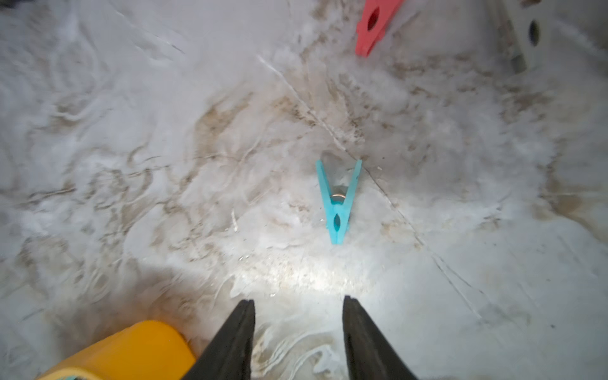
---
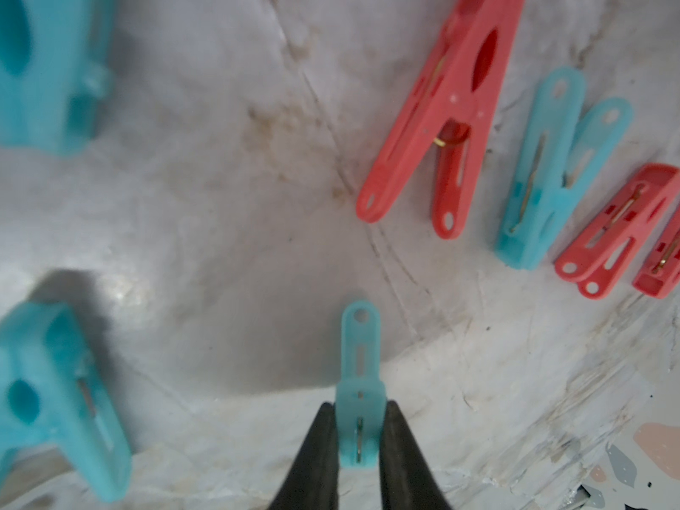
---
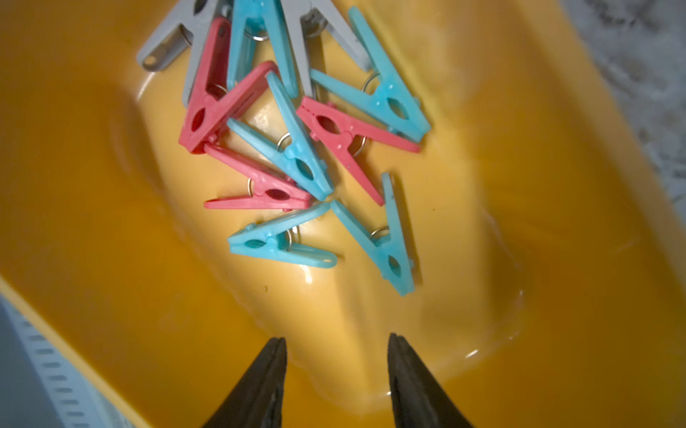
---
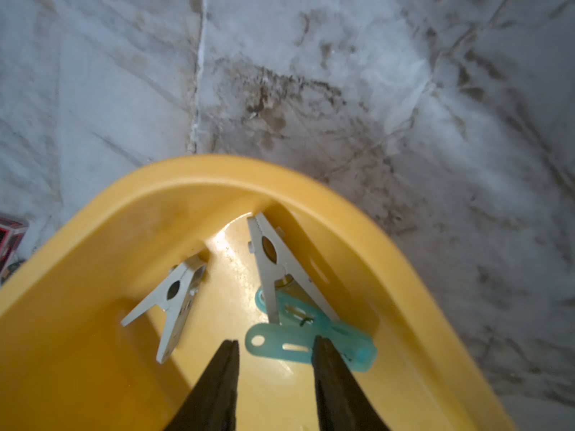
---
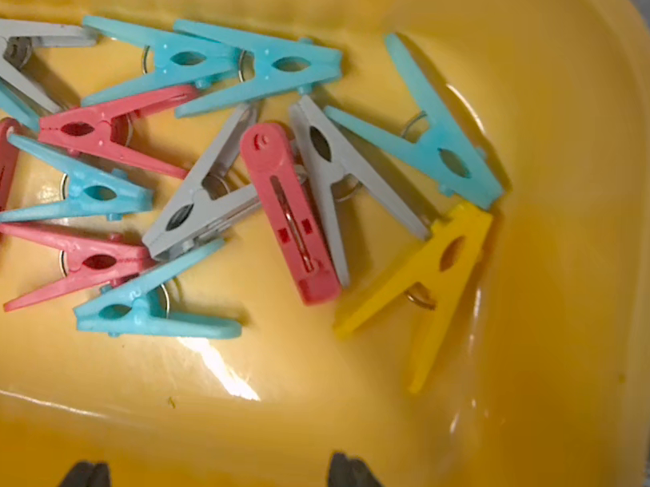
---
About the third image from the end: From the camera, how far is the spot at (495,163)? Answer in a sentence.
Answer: Seen from the camera, the spot at (495,163) lies at a depth of 3.8 inches.
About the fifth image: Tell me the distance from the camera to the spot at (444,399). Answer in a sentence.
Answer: The image puts the spot at (444,399) at a depth of 7.4 inches.
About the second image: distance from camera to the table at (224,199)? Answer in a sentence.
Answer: The camera is separated from the table at (224,199) by 2.7 inches.
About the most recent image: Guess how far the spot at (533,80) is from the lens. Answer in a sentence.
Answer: From the lens, the spot at (533,80) is about 6.2 inches away.
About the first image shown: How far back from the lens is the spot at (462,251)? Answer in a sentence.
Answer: Looking through the camera, the spot at (462,251) is about 5.5 inches away.
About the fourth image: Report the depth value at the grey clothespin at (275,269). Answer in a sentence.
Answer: The image puts the grey clothespin at (275,269) at a depth of 4.3 inches.
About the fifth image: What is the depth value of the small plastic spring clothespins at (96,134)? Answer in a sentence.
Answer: The small plastic spring clothespins at (96,134) appears at a camera distance of 6.7 inches.
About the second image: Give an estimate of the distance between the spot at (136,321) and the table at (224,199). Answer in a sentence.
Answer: The real-world distance between the spot at (136,321) and the table at (224,199) is approximately 1.4 inches.
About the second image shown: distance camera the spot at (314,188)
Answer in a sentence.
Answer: The image puts the spot at (314,188) at a depth of 2.9 inches.
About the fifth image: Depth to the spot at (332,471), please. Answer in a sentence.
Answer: The depth of the spot at (332,471) is 3.9 inches.
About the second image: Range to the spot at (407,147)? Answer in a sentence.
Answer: From where the picture was taken, the spot at (407,147) is about 2.5 inches away.
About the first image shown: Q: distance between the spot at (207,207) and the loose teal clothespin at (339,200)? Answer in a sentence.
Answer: As the crow flies, the spot at (207,207) to the loose teal clothespin at (339,200) is 4.4 inches.
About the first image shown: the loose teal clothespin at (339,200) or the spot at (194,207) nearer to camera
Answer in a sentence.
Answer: Between the loose teal clothespin at (339,200) and the spot at (194,207), the one more in the foreground is the loose teal clothespin at (339,200).
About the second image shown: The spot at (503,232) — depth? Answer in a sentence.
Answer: The distance between the camera and the spot at (503,232) comes out to 3.8 inches.
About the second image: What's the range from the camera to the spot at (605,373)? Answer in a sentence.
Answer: Looking through the camera, the spot at (605,373) is about 7.5 inches away.
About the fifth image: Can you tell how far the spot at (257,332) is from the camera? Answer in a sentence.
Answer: Along the camera's viewing axis, the spot at (257,332) is 7.4 inches out.
